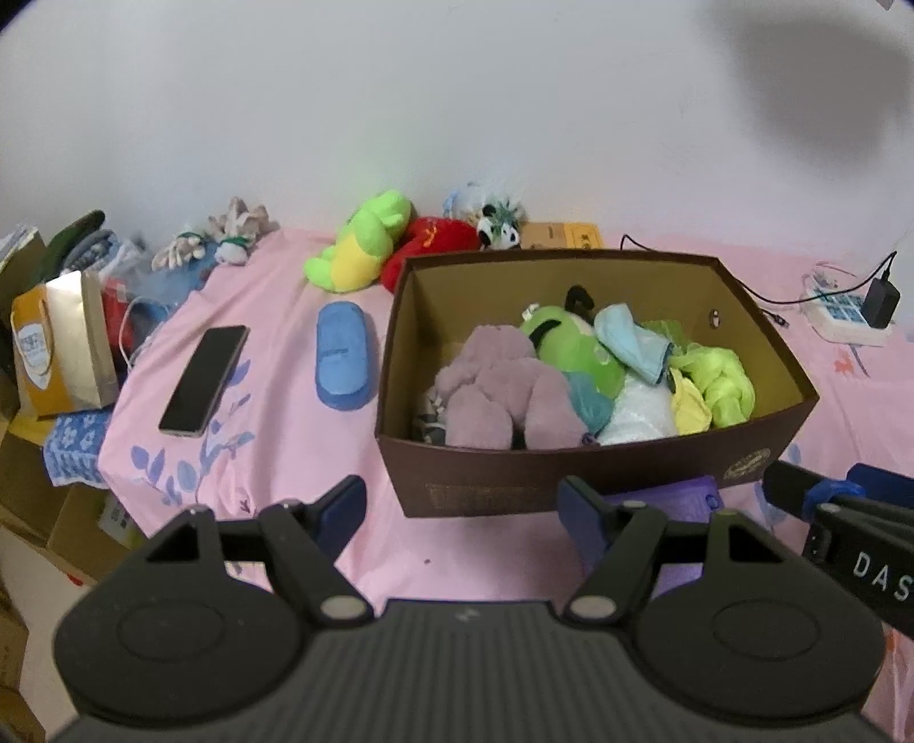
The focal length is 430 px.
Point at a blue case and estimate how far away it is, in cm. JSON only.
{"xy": [342, 364], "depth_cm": 40.9}
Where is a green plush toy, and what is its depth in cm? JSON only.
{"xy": [571, 348], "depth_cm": 33.2}
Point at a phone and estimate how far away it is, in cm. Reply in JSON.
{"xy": [204, 379], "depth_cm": 43.9}
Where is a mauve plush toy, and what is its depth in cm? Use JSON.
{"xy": [502, 389], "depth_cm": 28.3}
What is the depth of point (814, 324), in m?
0.45
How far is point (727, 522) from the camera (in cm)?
8.1
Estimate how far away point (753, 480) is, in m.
0.31
